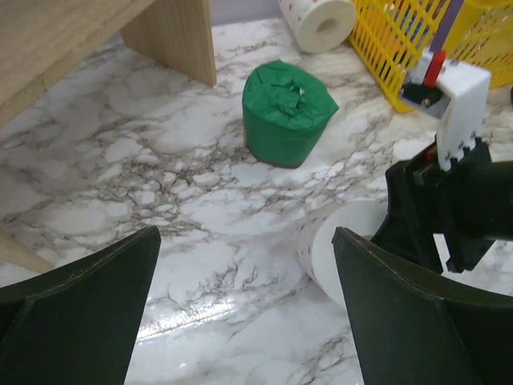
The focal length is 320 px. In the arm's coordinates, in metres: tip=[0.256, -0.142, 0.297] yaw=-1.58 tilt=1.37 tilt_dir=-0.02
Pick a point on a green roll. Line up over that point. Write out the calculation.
Green roll: at (289, 107)
Spot straight below the gripper: (242, 316)
Error right in the image ≈ 0.052 m
Error up in the image ≈ 0.221 m
Image right, in the arm's axes = (cos(yaw), sin(yaw)) = (cos(-1.58), sin(-1.58)) = (-0.009, -1.000)
Image up, in the arm's axes = (-sin(yaw), cos(yaw)) = (1.000, -0.009)
Move = error right × image right + error up × image up = 0.052 × (-0.009, -1.000) + 0.221 × (1.000, -0.009) = (0.221, -0.054) m
Goal = tip + move = (0.256, -0.142) + (0.221, -0.054) = (0.477, -0.196) m
Length of the move = √(0.221² + (-0.054)²) = 0.228 m
Already lined up (within 0.02 m)? 0.228 ≥ 0.02, so no
